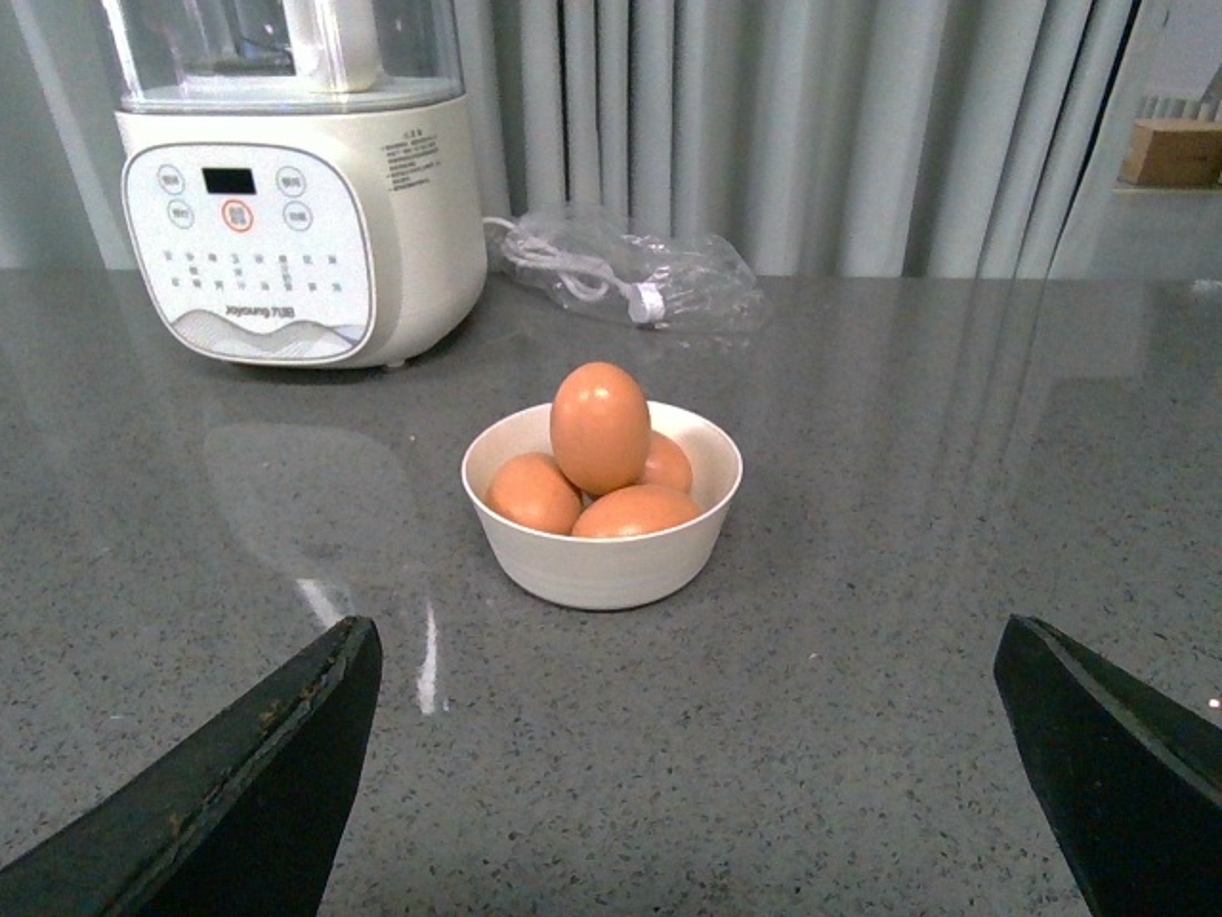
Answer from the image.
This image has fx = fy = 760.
Question: Within the camera frame, is the white bowl seen at (600, 574) situated up or down from the top egg?
Answer: Down.

Question: Is the top egg narrow enough for gripper fingers that max out at 6 centimetres?
Answer: Yes.

